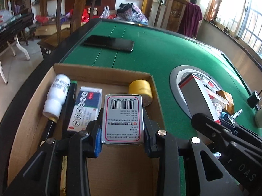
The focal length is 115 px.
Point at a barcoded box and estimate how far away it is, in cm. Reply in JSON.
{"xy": [123, 119], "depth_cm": 8.5}
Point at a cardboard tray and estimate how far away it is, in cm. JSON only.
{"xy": [105, 71], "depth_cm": 20.6}
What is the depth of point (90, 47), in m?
0.32
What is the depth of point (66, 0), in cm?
166.7
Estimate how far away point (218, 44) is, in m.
1.16
